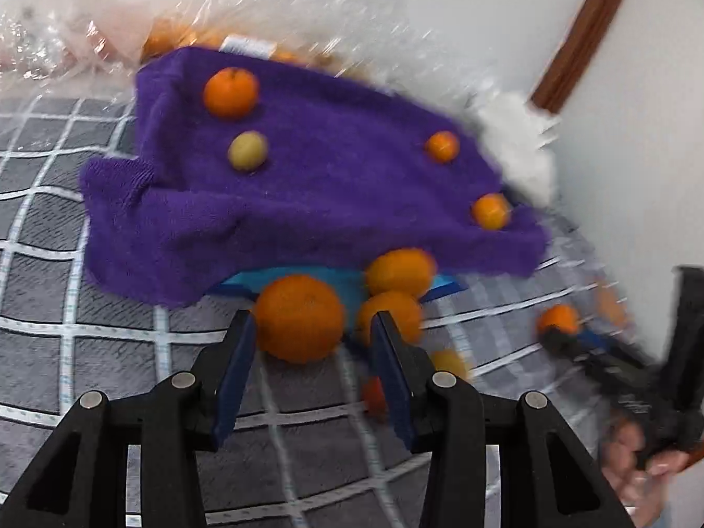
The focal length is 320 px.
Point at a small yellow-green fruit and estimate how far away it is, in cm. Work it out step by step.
Location: (250, 147)
Edge pixels: (233, 166), (264, 135)
Apparent size = √((264 - 233)² + (166 - 135)²) = 44 px
Actual size ≈ 2.8 cm
Distance from the camera = focal length · actual size / apparent size = 320 · 2.8 / 44 = 20.4 cm
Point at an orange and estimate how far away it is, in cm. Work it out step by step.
Location: (299, 314)
Edge pixels: (292, 274), (306, 362)
Apparent size = √((306 - 292)² + (362 - 274)²) = 89 px
Actual size ≈ 3.8 cm
Distance from the camera = focal length · actual size / apparent size = 320 · 3.8 / 89 = 13.7 cm
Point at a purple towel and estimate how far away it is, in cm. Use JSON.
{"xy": [348, 187], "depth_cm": 23.0}
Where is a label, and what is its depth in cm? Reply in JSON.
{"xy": [235, 41], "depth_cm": 29.8}
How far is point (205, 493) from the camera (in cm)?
8.5
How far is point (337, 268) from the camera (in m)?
0.17
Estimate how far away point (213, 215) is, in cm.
12.7
